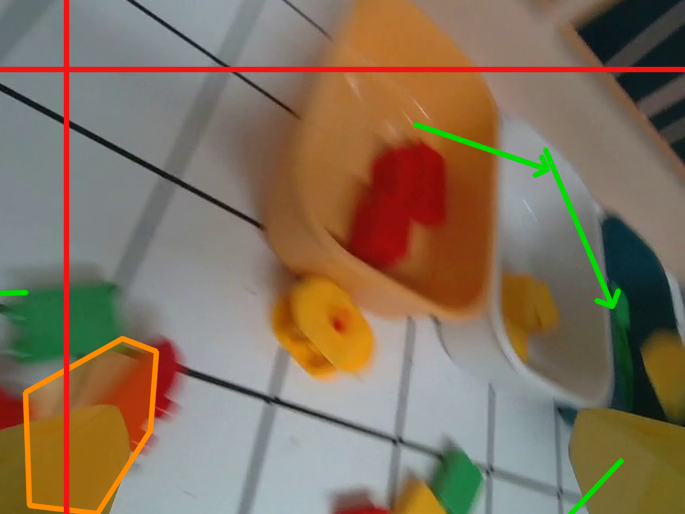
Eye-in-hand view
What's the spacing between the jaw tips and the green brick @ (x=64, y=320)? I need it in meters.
0.159 meters
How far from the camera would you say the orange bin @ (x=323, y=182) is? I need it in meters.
0.327 meters
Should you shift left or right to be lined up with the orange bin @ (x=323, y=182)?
left
